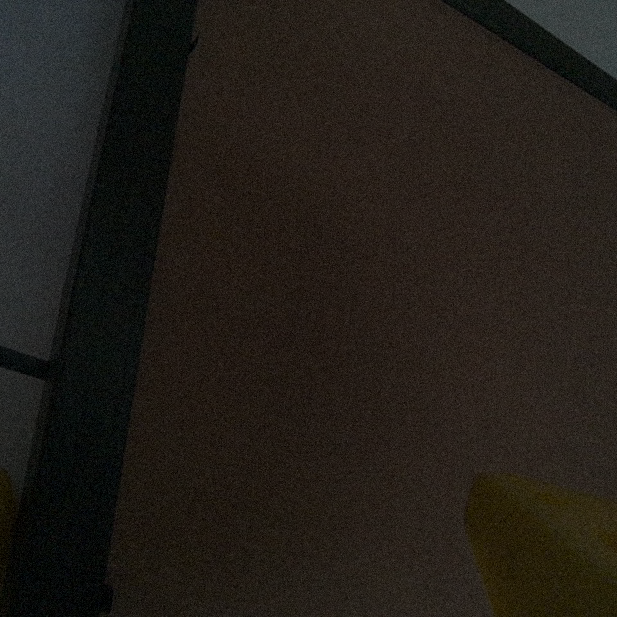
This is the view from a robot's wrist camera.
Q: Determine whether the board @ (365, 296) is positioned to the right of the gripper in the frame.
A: yes
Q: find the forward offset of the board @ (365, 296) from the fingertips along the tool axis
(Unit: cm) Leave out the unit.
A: 7.1
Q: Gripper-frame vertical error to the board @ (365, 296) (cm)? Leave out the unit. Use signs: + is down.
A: -0.8
